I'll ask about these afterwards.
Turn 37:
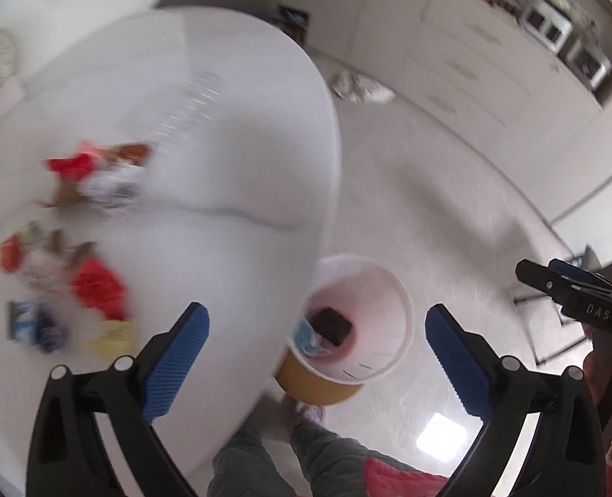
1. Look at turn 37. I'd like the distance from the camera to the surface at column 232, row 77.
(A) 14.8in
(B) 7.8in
(A)
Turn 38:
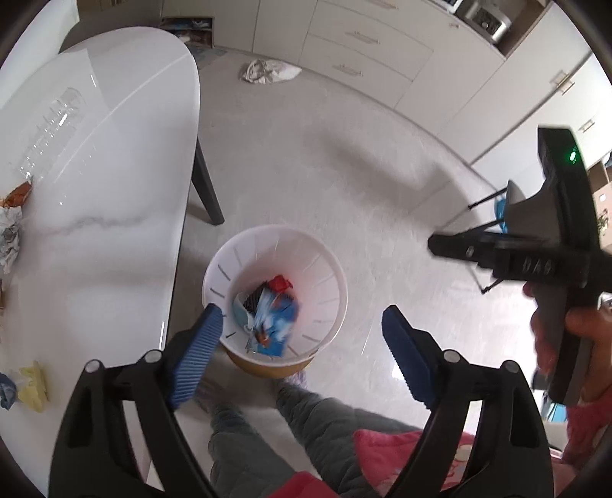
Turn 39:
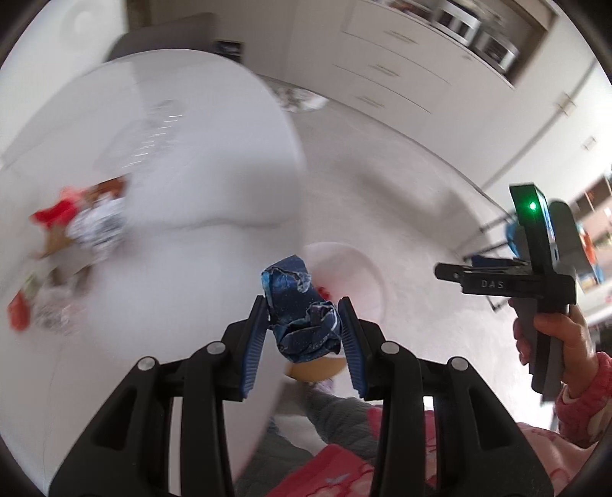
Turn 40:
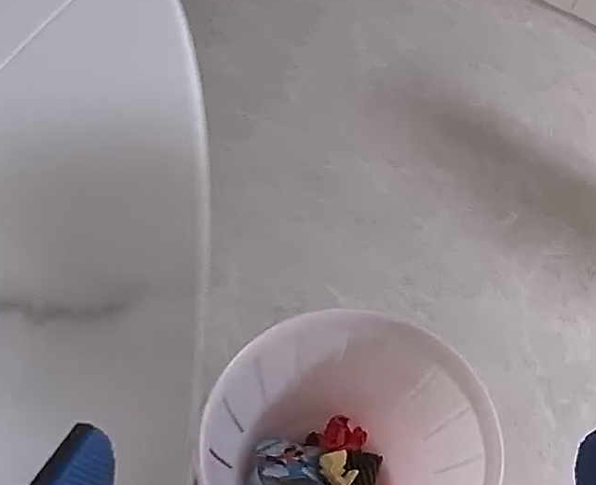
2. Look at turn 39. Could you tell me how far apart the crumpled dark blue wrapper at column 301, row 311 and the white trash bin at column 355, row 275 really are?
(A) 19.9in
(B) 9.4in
(A)
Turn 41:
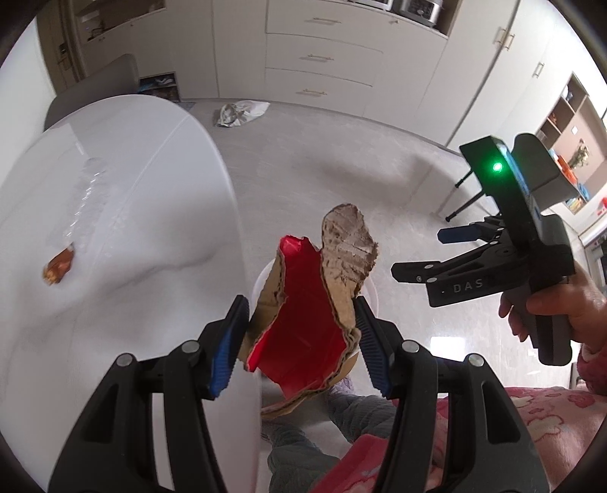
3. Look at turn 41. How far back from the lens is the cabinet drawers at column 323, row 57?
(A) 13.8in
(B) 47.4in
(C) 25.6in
(B)
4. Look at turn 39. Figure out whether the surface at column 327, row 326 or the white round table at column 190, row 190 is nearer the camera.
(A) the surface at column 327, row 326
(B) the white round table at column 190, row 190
(A)
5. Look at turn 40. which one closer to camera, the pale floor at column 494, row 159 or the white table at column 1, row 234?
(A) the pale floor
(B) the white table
(B)
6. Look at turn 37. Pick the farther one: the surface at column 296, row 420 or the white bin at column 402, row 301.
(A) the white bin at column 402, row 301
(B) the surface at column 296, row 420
(B)
